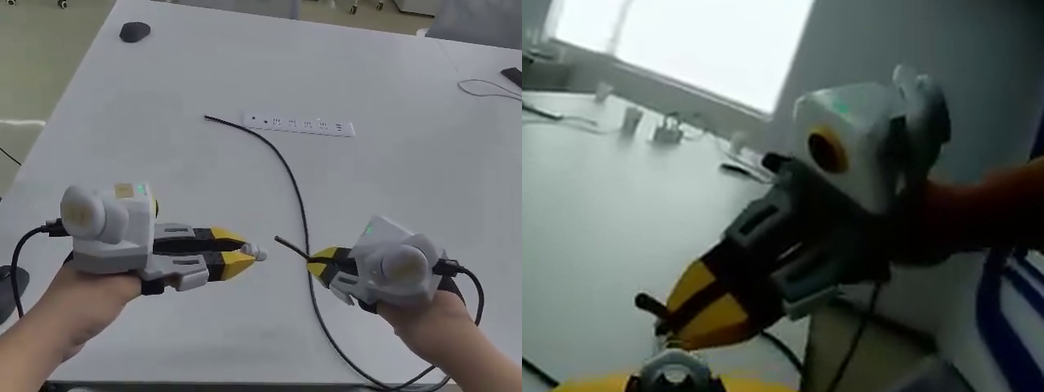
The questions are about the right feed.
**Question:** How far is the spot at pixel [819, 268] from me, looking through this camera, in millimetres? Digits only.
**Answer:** 231

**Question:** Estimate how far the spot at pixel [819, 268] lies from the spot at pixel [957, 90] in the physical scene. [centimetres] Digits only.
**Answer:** 238.9

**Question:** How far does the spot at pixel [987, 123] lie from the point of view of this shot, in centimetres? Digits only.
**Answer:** 229.1

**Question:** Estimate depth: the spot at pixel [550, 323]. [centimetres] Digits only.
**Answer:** 36.6

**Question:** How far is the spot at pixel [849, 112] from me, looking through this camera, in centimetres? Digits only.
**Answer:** 20.8

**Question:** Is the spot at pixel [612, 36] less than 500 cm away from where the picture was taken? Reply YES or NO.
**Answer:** YES

